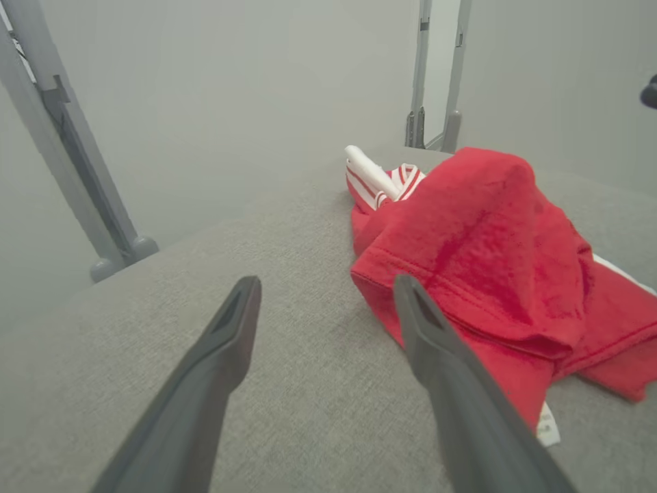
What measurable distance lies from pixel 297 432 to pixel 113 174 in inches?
20.55

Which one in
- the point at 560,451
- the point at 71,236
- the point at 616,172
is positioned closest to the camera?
the point at 560,451

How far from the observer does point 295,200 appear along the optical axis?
38.9 centimetres

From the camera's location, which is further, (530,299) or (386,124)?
(386,124)

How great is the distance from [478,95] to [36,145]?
1.03 metres

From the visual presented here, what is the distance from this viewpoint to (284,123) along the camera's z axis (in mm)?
749

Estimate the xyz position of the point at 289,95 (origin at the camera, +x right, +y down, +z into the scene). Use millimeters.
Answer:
(-84, -323, 734)

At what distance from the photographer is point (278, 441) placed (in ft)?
0.52

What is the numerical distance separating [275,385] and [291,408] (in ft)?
0.06

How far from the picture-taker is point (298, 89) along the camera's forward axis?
74.6 cm

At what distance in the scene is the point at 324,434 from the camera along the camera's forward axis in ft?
0.52

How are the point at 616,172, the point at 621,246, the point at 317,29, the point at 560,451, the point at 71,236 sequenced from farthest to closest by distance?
the point at 616,172
the point at 317,29
the point at 71,236
the point at 621,246
the point at 560,451

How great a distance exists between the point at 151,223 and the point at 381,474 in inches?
22.85

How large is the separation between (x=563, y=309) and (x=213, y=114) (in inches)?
24.22

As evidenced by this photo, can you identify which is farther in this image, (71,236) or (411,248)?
(71,236)

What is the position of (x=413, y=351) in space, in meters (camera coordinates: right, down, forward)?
(0.021, 0.027, 0.084)

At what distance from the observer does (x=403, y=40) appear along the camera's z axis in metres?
0.98

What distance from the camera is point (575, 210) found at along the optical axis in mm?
332

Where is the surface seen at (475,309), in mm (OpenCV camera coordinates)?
(82, 35, 185)

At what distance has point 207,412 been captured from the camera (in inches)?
2.51

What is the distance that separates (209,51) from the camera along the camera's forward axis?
571 millimetres

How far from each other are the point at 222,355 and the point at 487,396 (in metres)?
0.06

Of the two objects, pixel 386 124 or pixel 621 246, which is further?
pixel 386 124
